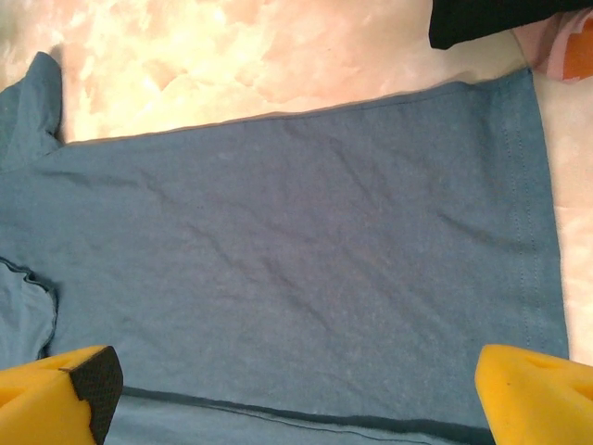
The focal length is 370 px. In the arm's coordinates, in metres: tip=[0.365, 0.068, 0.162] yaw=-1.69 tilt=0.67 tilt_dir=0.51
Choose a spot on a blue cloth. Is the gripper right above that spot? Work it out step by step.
Blue cloth: pixel (309, 269)
Spot straight below the gripper: (398, 299)
Offset right in the picture ≈ -0.060 m
Offset up in the picture ≈ 0.018 m
Picture right, in the arm's axes = (cos(yaw), sin(yaw)) = (cos(-1.69), sin(-1.69)) = (-0.119, -0.993)
Picture up, in the arm's axes = (-sin(yaw), cos(yaw)) = (0.993, -0.119)
Move = offset right × picture right + offset up × picture up = -0.060 × (-0.119, -0.993) + 0.018 × (0.993, -0.119) = (0.025, 0.057) m
Goal = tip + move = (0.365, 0.068) + (0.025, 0.057) = (0.390, 0.125) m
Distance to move = √(0.025² + 0.057²) = 0.062 m
Lined up (within 0.02 m)? 0.062 ≥ 0.02, so no
